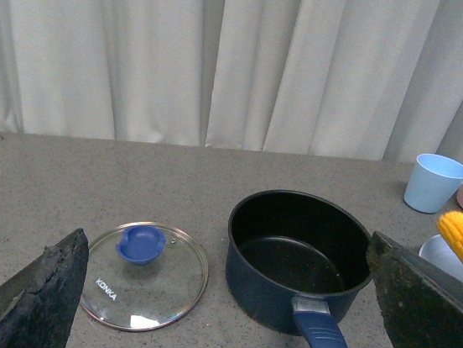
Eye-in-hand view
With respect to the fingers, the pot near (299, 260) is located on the right.
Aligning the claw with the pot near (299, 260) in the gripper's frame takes 14 cm to the right and 26 cm down.
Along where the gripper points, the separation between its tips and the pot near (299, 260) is 27 cm.
